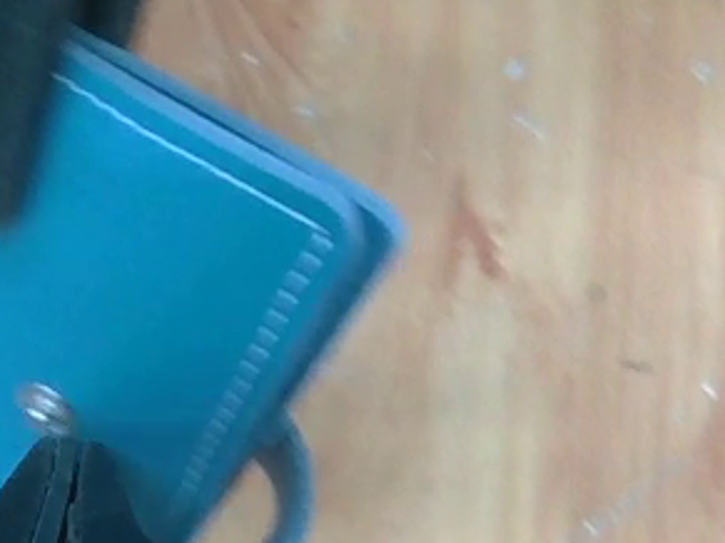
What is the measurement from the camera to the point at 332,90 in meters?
0.235

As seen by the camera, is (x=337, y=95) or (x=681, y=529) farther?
(x=681, y=529)

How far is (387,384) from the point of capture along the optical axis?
0.241 m

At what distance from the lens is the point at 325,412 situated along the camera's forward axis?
0.238m

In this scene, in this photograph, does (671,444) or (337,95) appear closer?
(337,95)

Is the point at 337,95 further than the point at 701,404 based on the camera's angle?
No

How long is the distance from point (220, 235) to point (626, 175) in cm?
15.2

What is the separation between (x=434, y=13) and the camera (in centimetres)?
24.0

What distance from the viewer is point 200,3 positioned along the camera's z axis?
22.8 cm

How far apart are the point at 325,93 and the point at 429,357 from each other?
6.2cm

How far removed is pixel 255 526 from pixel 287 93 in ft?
0.312

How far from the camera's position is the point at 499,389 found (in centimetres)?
24.7

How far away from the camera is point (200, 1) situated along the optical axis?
228 mm

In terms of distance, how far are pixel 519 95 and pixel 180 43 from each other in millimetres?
73

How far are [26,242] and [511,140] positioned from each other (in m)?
0.141

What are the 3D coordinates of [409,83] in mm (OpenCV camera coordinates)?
(9, -40, 239)

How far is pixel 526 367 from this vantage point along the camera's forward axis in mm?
248

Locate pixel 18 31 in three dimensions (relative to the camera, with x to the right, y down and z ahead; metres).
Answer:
(-0.033, -0.024, 0.101)

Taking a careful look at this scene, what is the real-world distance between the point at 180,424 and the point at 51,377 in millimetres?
19

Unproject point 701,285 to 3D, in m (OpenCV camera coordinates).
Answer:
(0.071, 0.003, 0.256)

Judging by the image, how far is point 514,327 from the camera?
247mm
